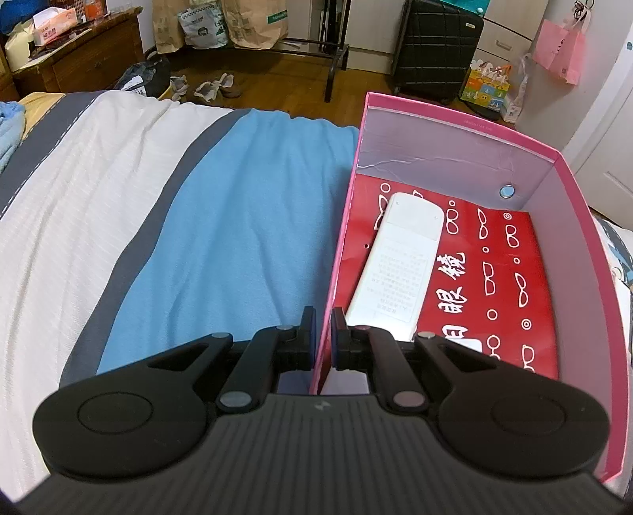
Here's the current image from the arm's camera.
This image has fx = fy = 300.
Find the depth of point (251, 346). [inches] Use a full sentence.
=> The camera is separated from point (251, 346) by 3.3 inches.
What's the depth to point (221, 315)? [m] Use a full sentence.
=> Point (221, 315) sits 0.216 meters from the camera.
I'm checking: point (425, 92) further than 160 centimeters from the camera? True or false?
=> false
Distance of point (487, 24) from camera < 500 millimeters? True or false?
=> false
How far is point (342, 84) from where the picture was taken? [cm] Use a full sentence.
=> The distance between the lens and point (342, 84) is 126.9 centimeters.
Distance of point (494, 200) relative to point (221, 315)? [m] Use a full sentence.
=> The straight-line distance between point (221, 315) and point (494, 200) is 0.292 meters.
